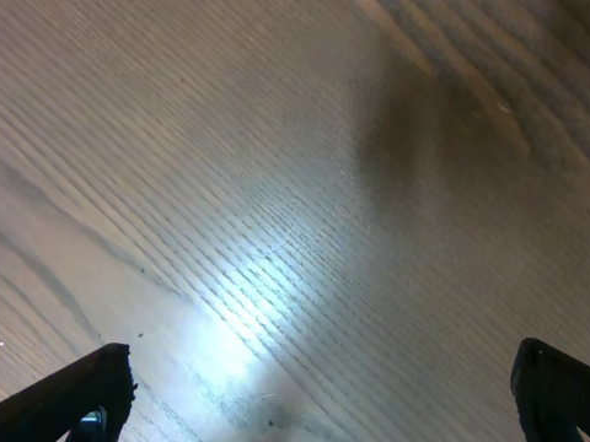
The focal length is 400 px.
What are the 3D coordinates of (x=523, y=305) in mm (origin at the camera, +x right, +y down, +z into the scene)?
(117, 43, 199)

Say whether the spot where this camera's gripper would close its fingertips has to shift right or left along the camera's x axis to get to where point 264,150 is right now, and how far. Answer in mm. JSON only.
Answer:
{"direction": "left", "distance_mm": 20}

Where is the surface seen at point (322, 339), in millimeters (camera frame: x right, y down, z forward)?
(16, 67, 225)

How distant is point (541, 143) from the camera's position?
0.610 feet

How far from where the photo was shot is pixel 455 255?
203 mm

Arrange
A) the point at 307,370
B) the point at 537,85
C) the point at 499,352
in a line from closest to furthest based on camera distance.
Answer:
the point at 537,85 → the point at 499,352 → the point at 307,370

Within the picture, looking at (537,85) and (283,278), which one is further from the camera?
(283,278)

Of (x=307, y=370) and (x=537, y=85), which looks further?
(x=307, y=370)

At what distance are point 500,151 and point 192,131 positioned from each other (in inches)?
6.33

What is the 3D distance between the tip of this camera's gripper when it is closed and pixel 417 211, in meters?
0.13

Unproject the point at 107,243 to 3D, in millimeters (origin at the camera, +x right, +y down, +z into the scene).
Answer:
(-112, 14, 244)

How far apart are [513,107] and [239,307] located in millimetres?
179

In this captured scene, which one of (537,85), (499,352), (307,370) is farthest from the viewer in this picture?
(307,370)

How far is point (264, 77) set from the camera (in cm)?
20.9

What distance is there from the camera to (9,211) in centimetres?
25.5

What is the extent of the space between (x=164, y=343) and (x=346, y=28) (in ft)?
0.68

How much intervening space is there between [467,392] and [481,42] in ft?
0.59

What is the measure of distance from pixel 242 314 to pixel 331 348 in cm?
5.4

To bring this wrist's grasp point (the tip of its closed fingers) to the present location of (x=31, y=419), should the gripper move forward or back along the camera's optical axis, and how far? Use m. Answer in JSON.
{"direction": "back", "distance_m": 0.030}

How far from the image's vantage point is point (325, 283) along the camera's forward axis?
0.22m

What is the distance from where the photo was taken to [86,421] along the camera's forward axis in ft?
0.27

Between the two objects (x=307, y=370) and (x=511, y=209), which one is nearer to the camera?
(x=511, y=209)

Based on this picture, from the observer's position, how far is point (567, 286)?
19.3 cm

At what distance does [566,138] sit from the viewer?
18.3cm

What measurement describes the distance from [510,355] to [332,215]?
0.12 m

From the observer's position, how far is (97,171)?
9.36 inches

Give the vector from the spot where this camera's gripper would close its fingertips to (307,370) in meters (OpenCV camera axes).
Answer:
(0.004, 0.052, 0.134)
